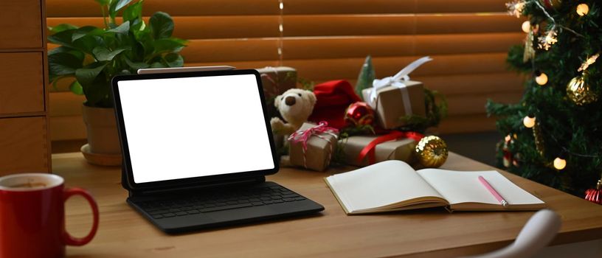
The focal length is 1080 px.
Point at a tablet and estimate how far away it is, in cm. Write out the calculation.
Pixel: (192, 127)
Opposite edges: (117, 124), (271, 130)
Apparent size = √((271 − 117)² + (130 − 124)²) = 154 px
True size ≈ 24.8 cm
Distance from the camera = focal length × true size / apparent size = 1080 × 24.8 / 154 = 173.9 cm
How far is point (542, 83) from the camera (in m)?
2.219
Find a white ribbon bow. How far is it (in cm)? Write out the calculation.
Pixel: (397, 84)
Opposite edges: (369, 105), (431, 58)
Apparent size = √((431 − 369)² + (105 − 58)²) = 78 px
True size ≈ 14.5 cm
Distance from the camera = focal length × true size / apparent size = 1080 × 14.5 / 78 = 200.8 cm
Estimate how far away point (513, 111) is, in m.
2.339
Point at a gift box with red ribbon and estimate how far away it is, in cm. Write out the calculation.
Pixel: (380, 148)
Opposite edges: (343, 152), (423, 136)
Apparent size = √((423 − 343)² + (152 − 136)²) = 82 px
True size ≈ 14.6 cm
Distance from the camera = focal length × true size / apparent size = 1080 × 14.6 / 82 = 192.3 cm
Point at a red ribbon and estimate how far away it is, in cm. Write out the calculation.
Pixel: (383, 139)
Opposite edges: (358, 155), (421, 133)
Apparent size = √((421 − 358)² + (155 − 133)²) = 67 px
True size ≈ 12.0 cm
Distance from the camera = focal length × true size / apparent size = 1080 × 12.0 / 67 = 193.4 cm
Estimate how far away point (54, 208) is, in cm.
146.8
